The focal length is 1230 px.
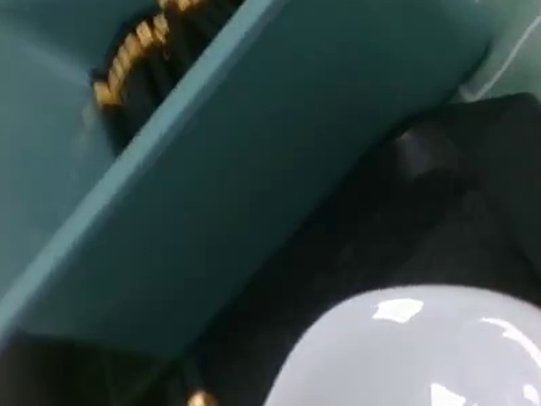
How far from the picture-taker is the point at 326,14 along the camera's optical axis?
38.6 cm

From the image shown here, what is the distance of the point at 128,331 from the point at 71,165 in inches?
5.69

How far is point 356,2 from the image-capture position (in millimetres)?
388

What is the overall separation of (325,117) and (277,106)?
21 mm

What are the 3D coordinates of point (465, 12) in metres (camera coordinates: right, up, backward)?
(0.065, 0.064, -0.417)

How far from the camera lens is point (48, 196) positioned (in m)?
0.531

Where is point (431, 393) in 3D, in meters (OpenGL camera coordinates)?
(0.044, -0.053, -0.340)

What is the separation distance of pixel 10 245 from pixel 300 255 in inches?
4.70

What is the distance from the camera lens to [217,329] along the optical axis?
0.460 m

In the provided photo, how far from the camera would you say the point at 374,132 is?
1.415ft

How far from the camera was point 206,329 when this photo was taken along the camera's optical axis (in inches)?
18.20

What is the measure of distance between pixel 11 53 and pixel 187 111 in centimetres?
27.6

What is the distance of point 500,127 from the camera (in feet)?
1.150

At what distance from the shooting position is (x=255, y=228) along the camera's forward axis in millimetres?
436

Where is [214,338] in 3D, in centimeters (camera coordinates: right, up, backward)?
(-2.1, -5.1, -46.0)

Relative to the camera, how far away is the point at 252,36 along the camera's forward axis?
37.4cm
